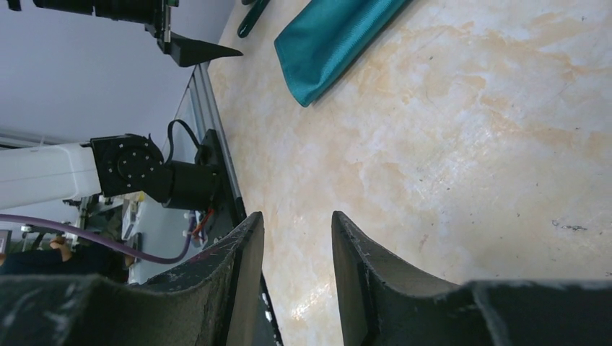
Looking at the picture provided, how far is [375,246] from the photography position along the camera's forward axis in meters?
0.099

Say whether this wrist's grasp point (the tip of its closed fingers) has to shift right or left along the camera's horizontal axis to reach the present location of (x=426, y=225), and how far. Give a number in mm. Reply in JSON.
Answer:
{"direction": "right", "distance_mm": 75}

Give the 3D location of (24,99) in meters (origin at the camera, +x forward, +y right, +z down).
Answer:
(0.551, -0.504, -0.136)

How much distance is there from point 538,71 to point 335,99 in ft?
0.481

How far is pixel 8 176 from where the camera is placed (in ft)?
0.955

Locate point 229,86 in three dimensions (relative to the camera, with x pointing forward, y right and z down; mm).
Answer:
(464, -115, -132)

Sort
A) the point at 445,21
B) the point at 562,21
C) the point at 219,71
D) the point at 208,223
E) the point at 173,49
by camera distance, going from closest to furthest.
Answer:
the point at 562,21 < the point at 445,21 < the point at 173,49 < the point at 208,223 < the point at 219,71

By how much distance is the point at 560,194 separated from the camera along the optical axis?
0.442 feet

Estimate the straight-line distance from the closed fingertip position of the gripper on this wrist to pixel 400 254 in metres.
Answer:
0.082

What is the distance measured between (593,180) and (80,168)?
15.76 inches

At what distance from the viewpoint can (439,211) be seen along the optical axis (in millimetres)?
177

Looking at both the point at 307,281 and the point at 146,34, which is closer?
the point at 307,281

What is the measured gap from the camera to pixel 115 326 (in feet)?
0.117

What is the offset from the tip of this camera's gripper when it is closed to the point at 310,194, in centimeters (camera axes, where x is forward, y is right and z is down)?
(12.4, 0.8, -0.3)

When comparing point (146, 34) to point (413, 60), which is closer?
point (413, 60)

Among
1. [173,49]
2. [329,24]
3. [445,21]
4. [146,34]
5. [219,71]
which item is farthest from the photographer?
[146,34]

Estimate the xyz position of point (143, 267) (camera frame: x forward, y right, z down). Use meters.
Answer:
(0.692, -0.364, 0.207)

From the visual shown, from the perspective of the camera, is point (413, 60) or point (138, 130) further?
point (138, 130)

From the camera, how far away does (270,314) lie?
0.294 metres

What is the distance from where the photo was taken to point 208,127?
1.664ft

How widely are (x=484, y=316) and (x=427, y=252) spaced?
0.160 m

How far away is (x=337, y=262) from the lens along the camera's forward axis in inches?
4.83

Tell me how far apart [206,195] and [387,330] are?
375mm

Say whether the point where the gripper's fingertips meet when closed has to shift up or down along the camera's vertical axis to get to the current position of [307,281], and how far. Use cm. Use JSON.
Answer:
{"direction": "down", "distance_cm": 6.9}

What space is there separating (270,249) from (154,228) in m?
0.466

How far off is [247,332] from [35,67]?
2.140 feet

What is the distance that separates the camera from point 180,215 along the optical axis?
1.752 feet
